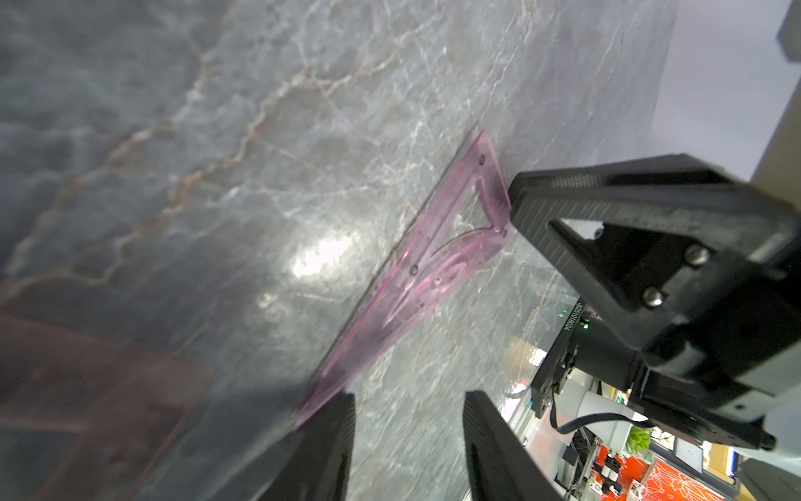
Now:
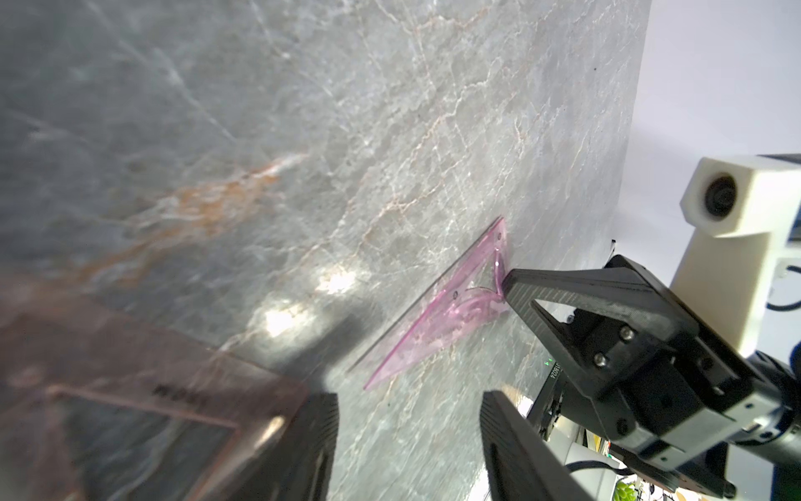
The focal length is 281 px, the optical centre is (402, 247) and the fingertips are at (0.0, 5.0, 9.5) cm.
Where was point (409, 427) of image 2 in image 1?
[381, 398]
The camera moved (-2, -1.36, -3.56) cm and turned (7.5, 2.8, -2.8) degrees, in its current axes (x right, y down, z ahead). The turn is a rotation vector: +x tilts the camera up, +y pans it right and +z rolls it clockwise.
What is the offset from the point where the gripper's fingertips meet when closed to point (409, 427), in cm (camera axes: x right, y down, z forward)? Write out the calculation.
In image 1: (381, 398)
Lens distortion: small
With the camera's turn undone = (381, 398) rotated by (-7.5, -2.8, 2.8) degrees = (356, 449)
Shift in x = 356 - 409 = -53 px
Pixels from centre = 356 - 402 = -46 px
Depth = (focal length * move right - pixels from centre * move ahead) / shift = (281 * (-2) - (-46) * (-3.56)) / (-53) = (-562 - 163.76) / (-53) = -725.76 / (-53) = 13.7 cm
Right of the camera ≈ 0.3 cm
Down from the camera ≈ 8.2 cm
From the fingertips = (right, down, depth) - fingertips = (0.3, 8.2, 13.7) - (0.0, 5.0, 9.5) = (0.3, 3.2, 4.2) cm
Between the fingers? no
